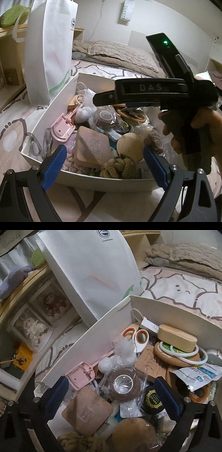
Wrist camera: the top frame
Query: What is the distance between the camera and the square coaster at (91, 146), in cm?
Result: 16.1 cm
Query: Compute the norm of the vector from the spot at (82, 115) to the square coaster at (91, 146). Report lengths in cm.
Result: 9.0 cm
Query: From the camera, how far is the tall white bag at (50, 51), in cm?
Result: 23.5 cm
